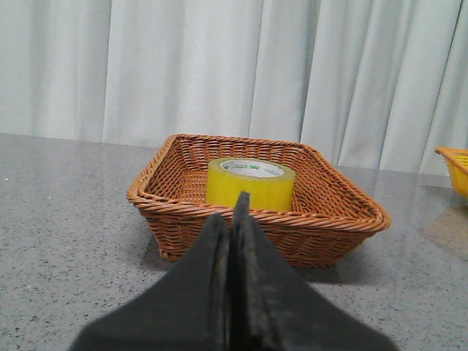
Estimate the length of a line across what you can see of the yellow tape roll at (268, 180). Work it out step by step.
Physical size ~ 10.3 cm
Opposite edges: (207, 179), (293, 187)
Size in pixels = sqrt((293 - 207)**2 + (187 - 179)**2) = 86 px
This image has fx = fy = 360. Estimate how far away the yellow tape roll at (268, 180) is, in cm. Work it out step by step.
Depth = focal length * physical size / size in pixels = 360 * 10.3 / 86 = 43.1 cm
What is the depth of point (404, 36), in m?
0.765
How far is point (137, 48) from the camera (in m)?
0.744
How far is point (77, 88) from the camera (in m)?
0.761
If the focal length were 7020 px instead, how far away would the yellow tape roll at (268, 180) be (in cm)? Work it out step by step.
Depth = focal length * physical size / size in pixels = 7020 * 10.3 / 86 = 840.8 cm
